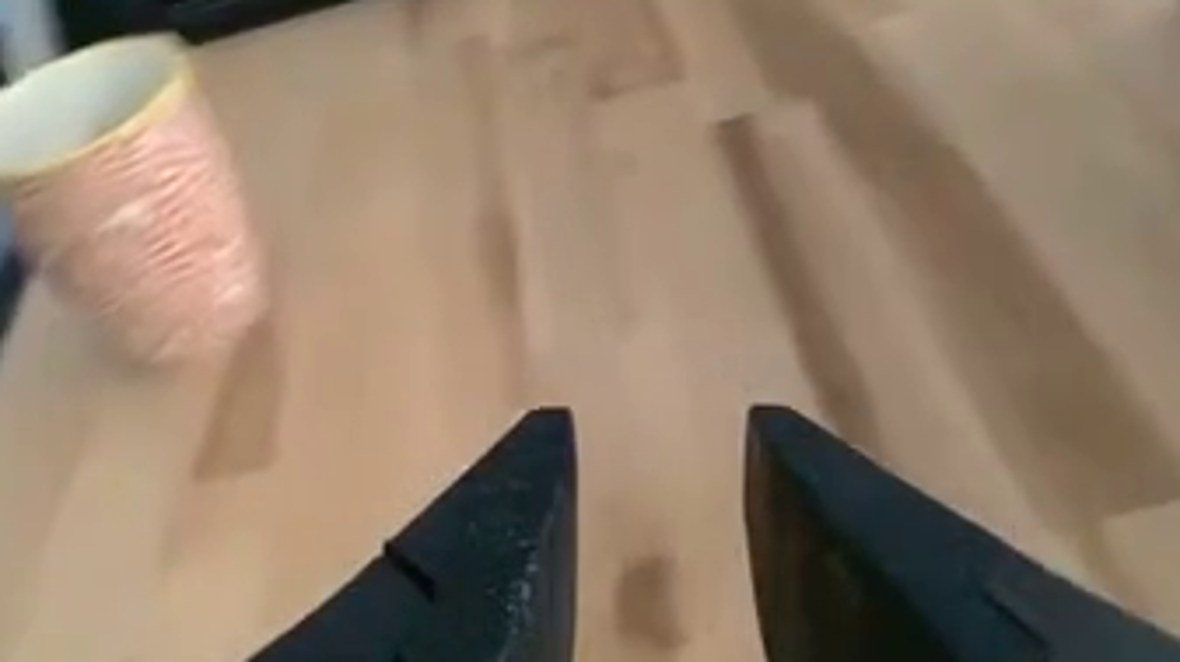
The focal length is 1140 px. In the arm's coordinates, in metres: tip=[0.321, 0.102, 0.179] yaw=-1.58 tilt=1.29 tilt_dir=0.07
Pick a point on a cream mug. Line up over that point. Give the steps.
Cream mug: pixel (120, 183)
Where the gripper would land: below the image
Error right in the image ≈ -0.191 m
Error up in the image ≈ 0.246 m
Image right, in the arm's axes = (cos(yaw), sin(yaw)) = (cos(-1.58), sin(-1.58)) = (-0.009, -1.000)
Image up, in the arm's axes = (-sin(yaw), cos(yaw)) = (1.000, -0.009)
Move = error right × image right + error up × image up = -0.191 × (-0.009, -1.000) + 0.246 × (1.000, -0.009) = (0.248, 0.189) m
New position = tip + move = (0.321, 0.102) + (0.248, 0.189) = (0.569, 0.291) m
Distance to move = √(0.248² + 0.189²) = 0.312 m
Lined up before moving (within 0.02 m)? 0.312 ≥ 0.02, so no
